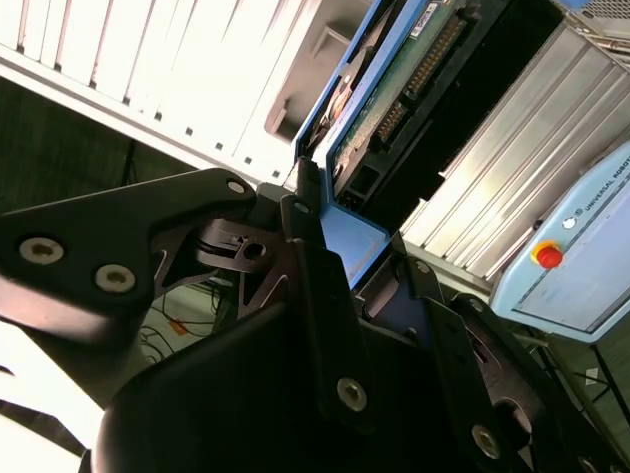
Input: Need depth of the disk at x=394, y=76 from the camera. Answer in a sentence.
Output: The range from the camera to the disk at x=394, y=76 is 136mm.
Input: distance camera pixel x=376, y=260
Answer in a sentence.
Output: In this image, the depth of pixel x=376, y=260 is roughly 144mm.
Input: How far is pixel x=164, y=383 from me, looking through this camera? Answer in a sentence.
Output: The distance between the camera and pixel x=164, y=383 comes out to 61mm.
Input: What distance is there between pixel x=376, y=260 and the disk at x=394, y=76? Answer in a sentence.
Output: The direct distance between pixel x=376, y=260 and the disk at x=394, y=76 works out to 65mm.
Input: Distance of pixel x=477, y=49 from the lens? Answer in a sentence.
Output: Pixel x=477, y=49 appears at a camera distance of 115mm.
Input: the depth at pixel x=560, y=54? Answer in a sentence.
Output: The camera is separated from pixel x=560, y=54 by 437mm.
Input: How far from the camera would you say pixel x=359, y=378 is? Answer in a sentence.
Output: Seen from the camera, pixel x=359, y=378 lies at a depth of 73mm.
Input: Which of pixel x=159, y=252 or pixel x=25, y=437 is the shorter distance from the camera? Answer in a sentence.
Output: Of the two, pixel x=159, y=252 and pixel x=25, y=437, the one nearest the camera is pixel x=159, y=252.
